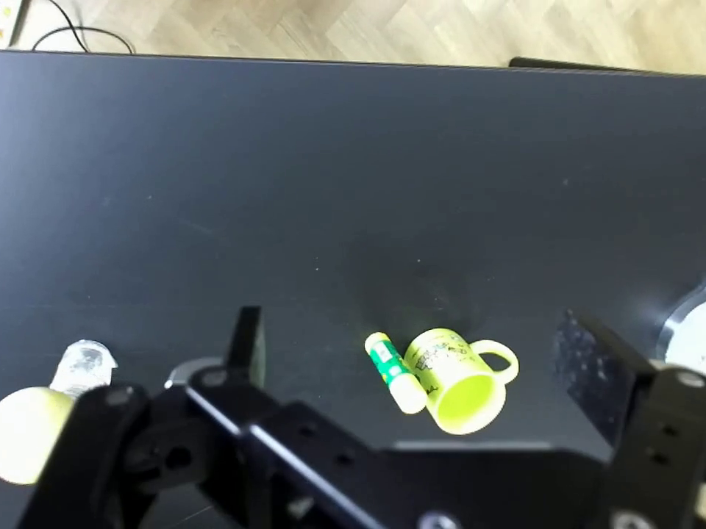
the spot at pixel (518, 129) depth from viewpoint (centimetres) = 60
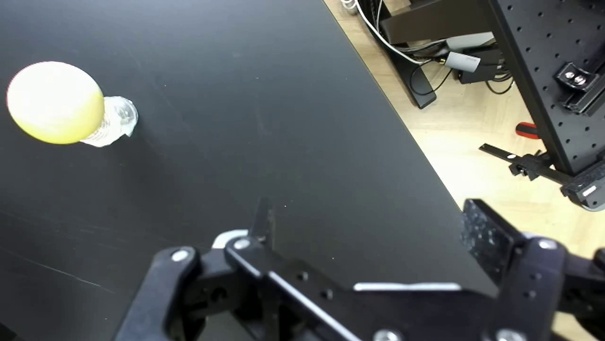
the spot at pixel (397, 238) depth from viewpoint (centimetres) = 56
